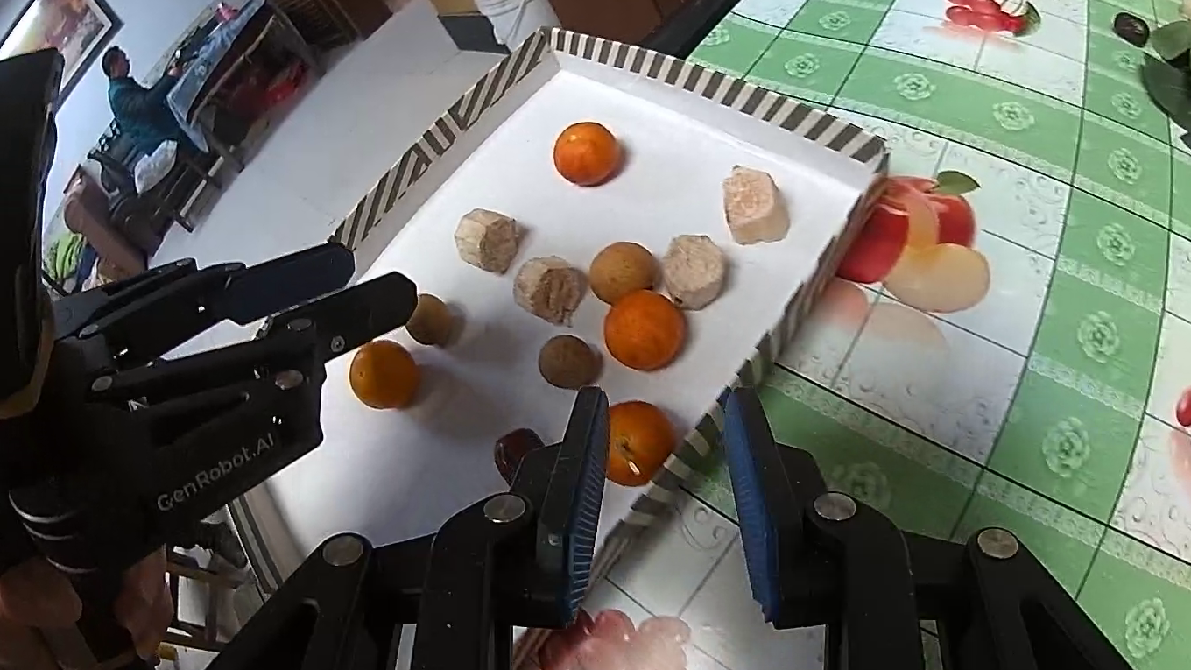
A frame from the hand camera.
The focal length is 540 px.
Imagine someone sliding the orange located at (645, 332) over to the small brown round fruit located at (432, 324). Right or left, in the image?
left

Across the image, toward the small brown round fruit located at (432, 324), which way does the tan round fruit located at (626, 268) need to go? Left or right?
left

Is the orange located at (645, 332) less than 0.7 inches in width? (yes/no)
no

